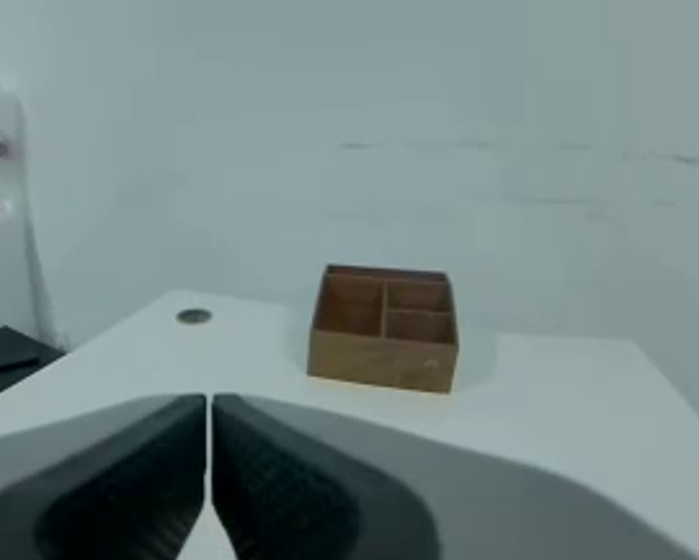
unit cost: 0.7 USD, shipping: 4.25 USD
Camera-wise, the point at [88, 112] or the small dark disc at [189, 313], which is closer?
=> The small dark disc at [189, 313]
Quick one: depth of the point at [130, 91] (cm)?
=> Around 83.5 cm
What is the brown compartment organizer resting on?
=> On the white table.
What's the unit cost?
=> The unit cost is 0.7 USD.
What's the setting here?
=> It's a white tabletop in front of a pale wall.
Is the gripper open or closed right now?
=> The gripper is closed, or very nearly so.
